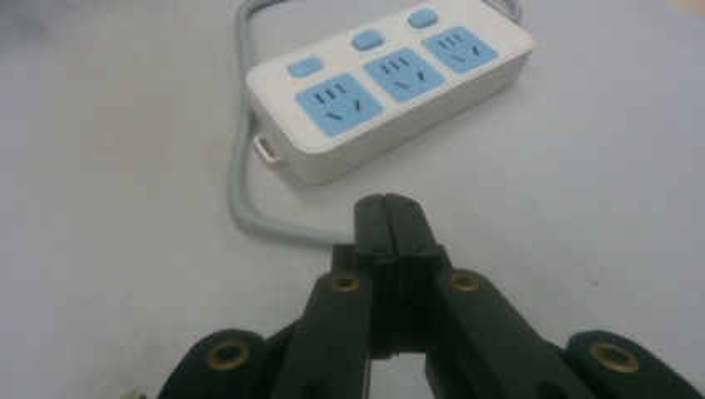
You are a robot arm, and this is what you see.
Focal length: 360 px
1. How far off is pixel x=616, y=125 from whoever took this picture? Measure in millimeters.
226 mm
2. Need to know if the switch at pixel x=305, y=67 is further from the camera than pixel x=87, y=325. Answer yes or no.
yes
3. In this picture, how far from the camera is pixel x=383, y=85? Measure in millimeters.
191 mm
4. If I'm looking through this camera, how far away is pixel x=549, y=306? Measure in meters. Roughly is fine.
0.17 m
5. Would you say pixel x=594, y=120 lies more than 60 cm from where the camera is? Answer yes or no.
no
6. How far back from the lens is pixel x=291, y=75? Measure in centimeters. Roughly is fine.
19 cm
